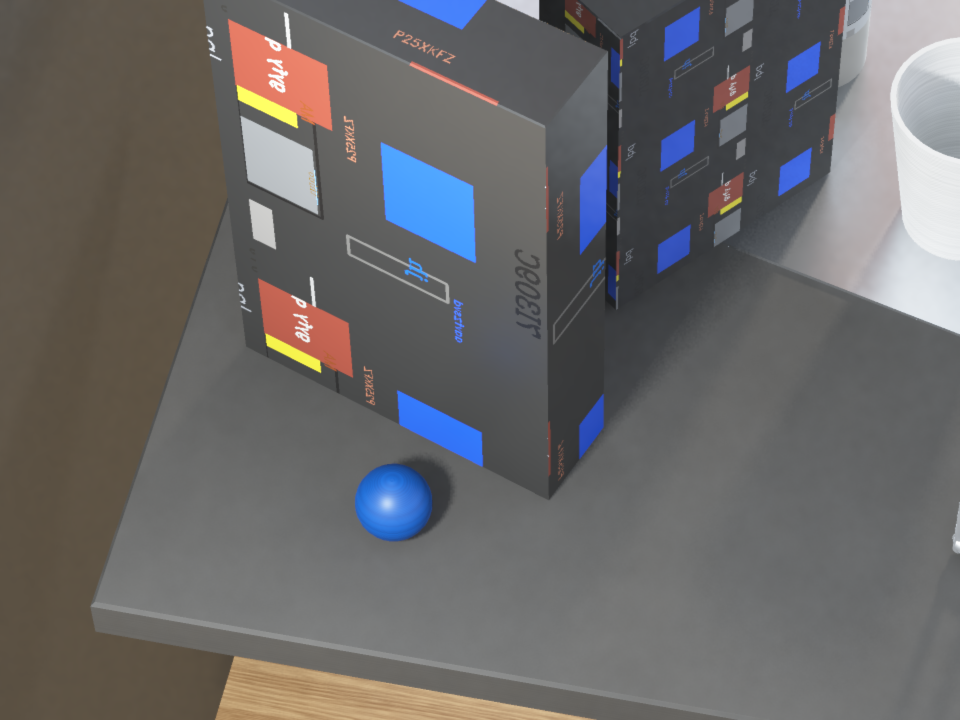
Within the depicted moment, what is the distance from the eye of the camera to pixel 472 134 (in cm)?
162.2

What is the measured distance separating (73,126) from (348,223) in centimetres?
33.9

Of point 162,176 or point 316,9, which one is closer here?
point 316,9

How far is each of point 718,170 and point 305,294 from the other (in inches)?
9.19

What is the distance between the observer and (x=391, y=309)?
1774 millimetres

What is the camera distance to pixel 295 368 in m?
1.874

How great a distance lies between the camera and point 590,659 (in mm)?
1766

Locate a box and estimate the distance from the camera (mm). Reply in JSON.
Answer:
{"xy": [423, 215], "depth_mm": 1695}

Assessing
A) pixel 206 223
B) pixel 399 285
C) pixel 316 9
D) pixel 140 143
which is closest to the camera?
pixel 316 9

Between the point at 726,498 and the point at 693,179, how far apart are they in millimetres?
171

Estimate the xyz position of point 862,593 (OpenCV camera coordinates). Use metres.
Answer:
(0.194, 0.119, 1.786)

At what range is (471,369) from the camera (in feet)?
5.815

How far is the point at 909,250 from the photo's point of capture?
1.915m

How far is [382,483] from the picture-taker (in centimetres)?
178.5

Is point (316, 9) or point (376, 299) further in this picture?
point (376, 299)

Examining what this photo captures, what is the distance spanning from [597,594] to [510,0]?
1.344ft

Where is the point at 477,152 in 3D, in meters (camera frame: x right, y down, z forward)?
(-0.001, -0.096, 1.630)

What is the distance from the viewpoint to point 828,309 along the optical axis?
1895 millimetres
